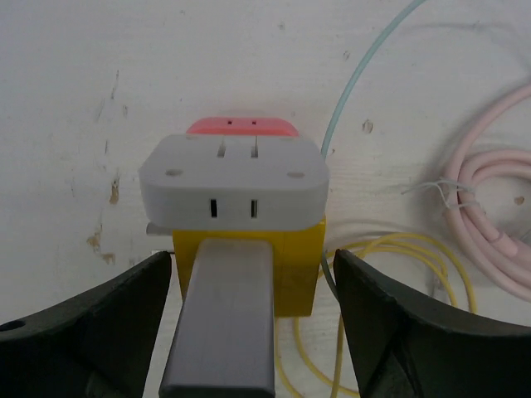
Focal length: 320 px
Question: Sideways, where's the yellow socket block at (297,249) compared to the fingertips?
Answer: 1.8 cm to the right

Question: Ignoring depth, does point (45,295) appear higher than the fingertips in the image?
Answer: no

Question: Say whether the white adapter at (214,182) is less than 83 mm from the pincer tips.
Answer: yes

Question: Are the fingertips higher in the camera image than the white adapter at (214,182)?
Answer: no

